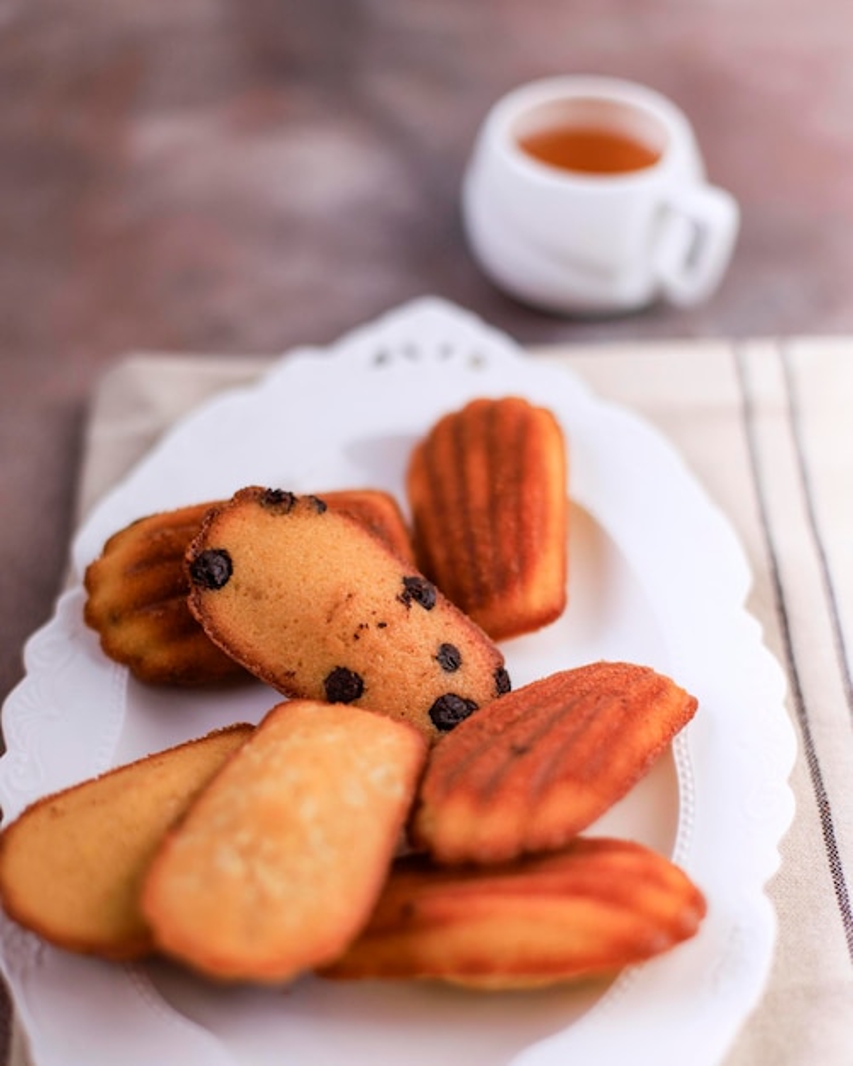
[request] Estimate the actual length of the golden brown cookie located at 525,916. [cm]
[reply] Estimated 7.7 centimetres.
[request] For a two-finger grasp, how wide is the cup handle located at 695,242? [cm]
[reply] Something like 2.1 centimetres.
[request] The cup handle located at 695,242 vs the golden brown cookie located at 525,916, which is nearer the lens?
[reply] That would be the golden brown cookie.
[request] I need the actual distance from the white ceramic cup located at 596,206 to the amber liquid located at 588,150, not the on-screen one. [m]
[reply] About 0.038 metres apart.
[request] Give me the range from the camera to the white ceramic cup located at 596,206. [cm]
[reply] 53.4 centimetres.
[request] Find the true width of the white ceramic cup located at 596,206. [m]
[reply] Roughly 0.068 metres.
